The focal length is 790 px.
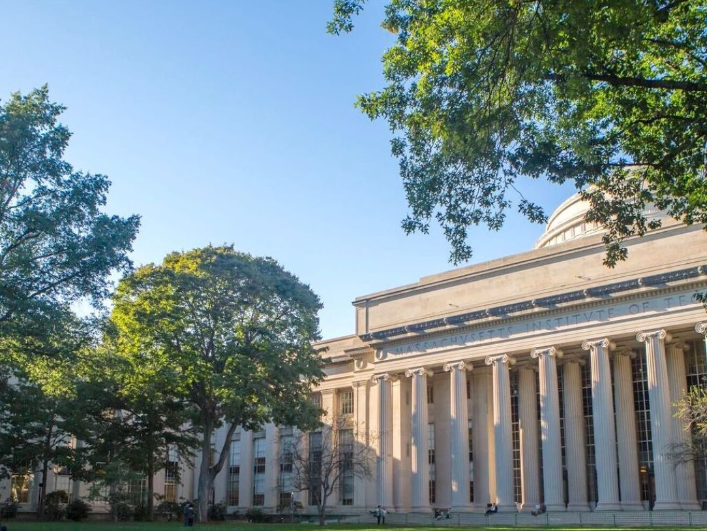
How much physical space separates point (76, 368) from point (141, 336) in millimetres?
8213

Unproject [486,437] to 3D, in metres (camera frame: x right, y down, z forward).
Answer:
(8.76, 11.38, 52.69)

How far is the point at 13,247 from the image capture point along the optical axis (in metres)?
29.9

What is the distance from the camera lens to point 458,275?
55435mm

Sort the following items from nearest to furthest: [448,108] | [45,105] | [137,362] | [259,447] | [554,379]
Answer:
1. [448,108]
2. [45,105]
3. [137,362]
4. [554,379]
5. [259,447]

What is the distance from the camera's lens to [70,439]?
180 ft

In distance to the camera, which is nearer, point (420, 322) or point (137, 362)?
point (137, 362)

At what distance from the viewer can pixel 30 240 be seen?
31.2 metres

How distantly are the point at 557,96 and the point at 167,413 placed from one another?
36772 millimetres

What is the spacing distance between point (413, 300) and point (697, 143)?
42.3 meters

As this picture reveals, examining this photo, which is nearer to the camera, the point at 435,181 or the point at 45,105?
the point at 435,181

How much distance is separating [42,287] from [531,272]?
3136 centimetres

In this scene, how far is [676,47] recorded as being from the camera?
16.3m

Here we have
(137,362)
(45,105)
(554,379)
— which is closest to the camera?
(45,105)

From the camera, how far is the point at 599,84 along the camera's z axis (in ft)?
59.0

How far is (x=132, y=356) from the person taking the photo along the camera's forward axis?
1551 inches

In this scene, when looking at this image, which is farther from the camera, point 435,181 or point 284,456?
point 284,456

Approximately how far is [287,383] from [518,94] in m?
28.2

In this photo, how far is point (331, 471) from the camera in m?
54.1

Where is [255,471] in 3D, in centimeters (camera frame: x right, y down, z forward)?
(-827, 1729, 6649)

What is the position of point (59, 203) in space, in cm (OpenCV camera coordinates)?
(-1173, -247, 3120)

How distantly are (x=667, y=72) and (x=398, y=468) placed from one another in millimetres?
41411

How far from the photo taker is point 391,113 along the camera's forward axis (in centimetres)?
1727
